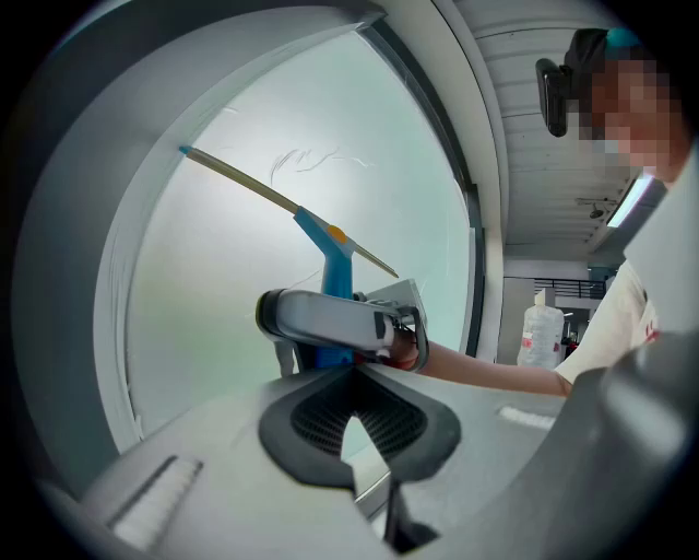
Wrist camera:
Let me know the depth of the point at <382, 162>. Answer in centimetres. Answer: About 30.6 cm from the camera.
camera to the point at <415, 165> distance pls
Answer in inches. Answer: Depth: 16.8 in.
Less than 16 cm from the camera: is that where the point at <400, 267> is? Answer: no
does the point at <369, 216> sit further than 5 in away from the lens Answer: yes
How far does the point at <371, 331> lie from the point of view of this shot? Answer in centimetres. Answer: Close to 10.4 cm.
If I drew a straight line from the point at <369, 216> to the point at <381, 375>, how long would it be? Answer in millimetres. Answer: Best guess: 257 mm.
